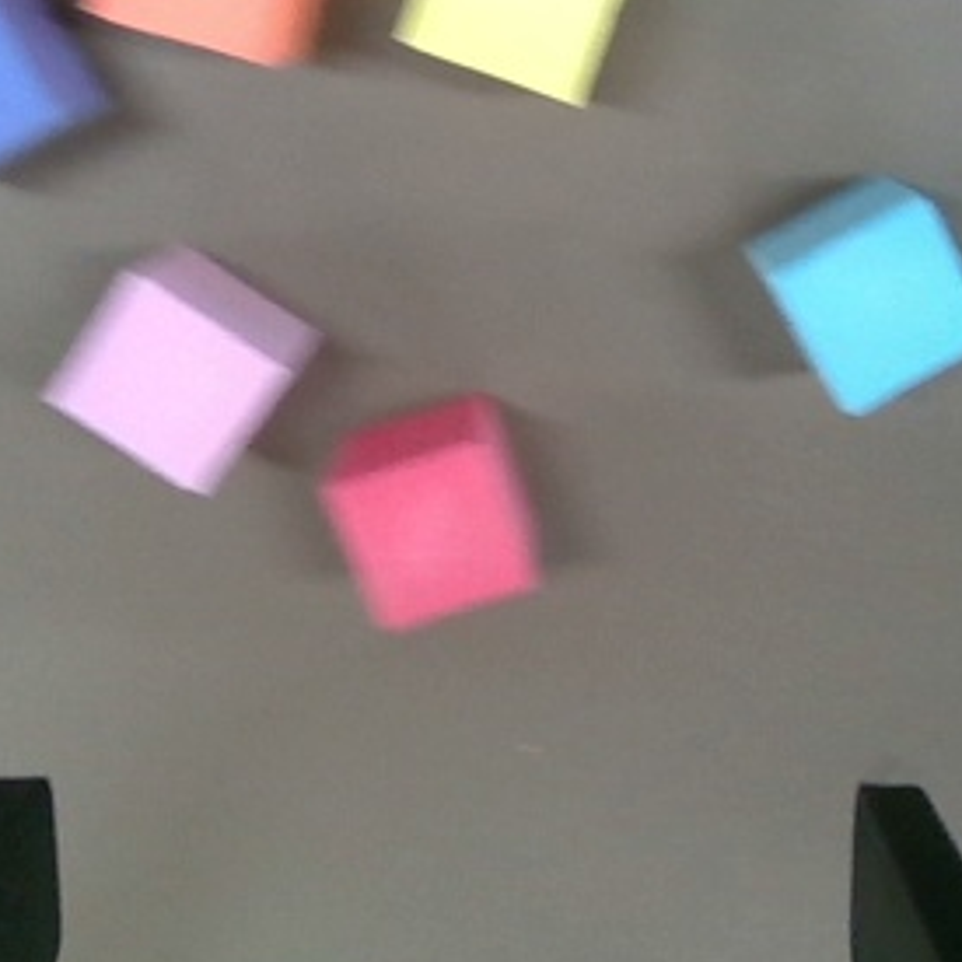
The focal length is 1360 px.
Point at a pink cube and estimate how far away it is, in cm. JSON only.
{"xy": [183, 358], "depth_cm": 48.5}
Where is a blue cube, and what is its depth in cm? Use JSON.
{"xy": [872, 288], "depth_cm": 48.0}
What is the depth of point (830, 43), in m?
0.52
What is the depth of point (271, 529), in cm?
56.7
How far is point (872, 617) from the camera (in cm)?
58.0
